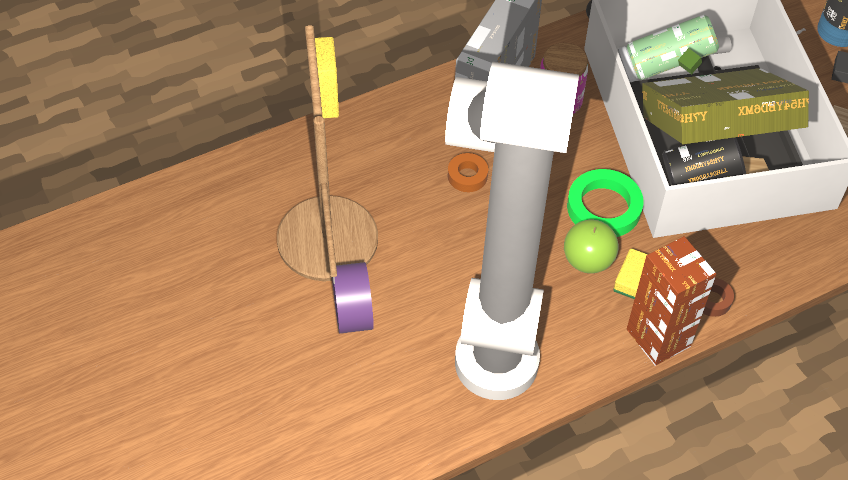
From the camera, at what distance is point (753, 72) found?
2115 millimetres

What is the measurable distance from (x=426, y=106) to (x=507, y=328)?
55.4cm

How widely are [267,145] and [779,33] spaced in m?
0.853

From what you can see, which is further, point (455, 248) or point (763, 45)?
point (763, 45)

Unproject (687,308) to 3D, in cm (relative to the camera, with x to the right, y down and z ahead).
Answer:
(35.9, 9.3, 182.1)

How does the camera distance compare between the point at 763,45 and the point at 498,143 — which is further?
the point at 763,45

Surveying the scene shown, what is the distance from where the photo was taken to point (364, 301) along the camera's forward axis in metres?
1.840

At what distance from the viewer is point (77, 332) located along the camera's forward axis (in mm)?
1937

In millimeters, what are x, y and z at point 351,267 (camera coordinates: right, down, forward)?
(-101, 38, 1866)

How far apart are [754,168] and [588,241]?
305 mm

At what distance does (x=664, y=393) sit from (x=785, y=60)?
38.26 inches

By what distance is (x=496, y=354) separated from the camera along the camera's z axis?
182.7 centimetres

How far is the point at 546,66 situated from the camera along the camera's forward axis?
2.115 meters

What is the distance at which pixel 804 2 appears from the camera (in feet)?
7.702

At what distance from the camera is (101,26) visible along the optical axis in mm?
3520

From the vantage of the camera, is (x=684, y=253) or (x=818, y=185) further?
(x=818, y=185)

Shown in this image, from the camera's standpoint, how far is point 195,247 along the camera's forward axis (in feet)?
6.648
